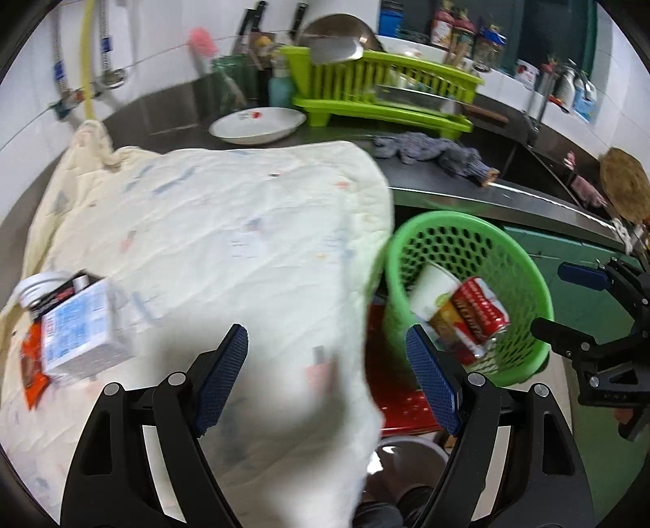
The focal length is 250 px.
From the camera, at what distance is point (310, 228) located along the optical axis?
0.259 meters

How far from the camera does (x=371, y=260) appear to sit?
32.6 centimetres

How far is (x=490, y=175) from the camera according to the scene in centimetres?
34.2

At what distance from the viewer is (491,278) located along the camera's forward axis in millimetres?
377

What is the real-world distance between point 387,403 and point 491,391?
409 millimetres

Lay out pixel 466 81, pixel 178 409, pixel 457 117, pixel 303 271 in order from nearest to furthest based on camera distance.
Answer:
1. pixel 178 409
2. pixel 303 271
3. pixel 466 81
4. pixel 457 117

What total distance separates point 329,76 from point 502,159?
28.86 inches

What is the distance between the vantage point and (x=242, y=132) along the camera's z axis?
0.439 m

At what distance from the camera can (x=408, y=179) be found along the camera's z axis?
1.175ft

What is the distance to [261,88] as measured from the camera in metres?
0.543

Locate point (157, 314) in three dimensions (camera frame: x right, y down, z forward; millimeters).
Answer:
(-153, 48, 186)

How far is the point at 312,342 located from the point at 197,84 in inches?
25.01

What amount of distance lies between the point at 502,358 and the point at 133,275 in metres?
0.512

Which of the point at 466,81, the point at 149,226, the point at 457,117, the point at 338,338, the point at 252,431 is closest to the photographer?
the point at 252,431

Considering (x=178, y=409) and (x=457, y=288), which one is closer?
(x=178, y=409)

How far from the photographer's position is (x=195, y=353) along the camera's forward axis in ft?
0.555

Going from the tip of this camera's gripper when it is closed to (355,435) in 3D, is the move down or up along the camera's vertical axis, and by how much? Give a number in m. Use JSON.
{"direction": "down", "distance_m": 0.103}

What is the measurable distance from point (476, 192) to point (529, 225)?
5.93 inches

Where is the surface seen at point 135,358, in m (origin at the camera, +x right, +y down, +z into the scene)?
(-0.165, 0.082, 0.157)

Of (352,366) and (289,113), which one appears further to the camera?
(289,113)

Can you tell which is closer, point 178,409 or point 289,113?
point 178,409

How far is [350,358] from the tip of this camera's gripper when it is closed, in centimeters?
8.4

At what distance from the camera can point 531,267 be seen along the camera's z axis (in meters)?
0.300

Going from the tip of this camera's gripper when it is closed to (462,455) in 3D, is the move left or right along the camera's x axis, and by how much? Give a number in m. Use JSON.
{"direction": "right", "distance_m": 0.033}

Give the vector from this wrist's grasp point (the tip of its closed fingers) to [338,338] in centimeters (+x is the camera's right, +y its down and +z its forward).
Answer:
(0.9, 2.6, 6.3)

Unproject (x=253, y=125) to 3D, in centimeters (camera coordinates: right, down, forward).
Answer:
(-15.6, -29.0, 45.9)

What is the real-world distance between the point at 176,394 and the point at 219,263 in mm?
178
